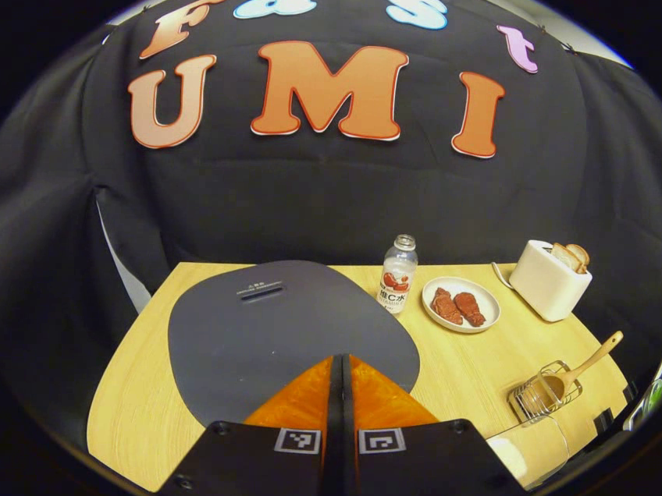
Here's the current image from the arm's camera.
Compared with the dark grey rice cooker at pixel (274, 321), the white toaster at pixel (549, 281) is farther from the lens by two hundred seventeen millimetres.
Looking through the camera, the spot at pixel (159, 321) is about four hundred forty-seven millimetres away.
The spot at pixel (497, 244) lies at roughly seven hundred thirty-six millimetres from the camera.
From where the picture was taken, the small bottle at pixel (398, 274) is about four hundred thirty-eight millimetres away.
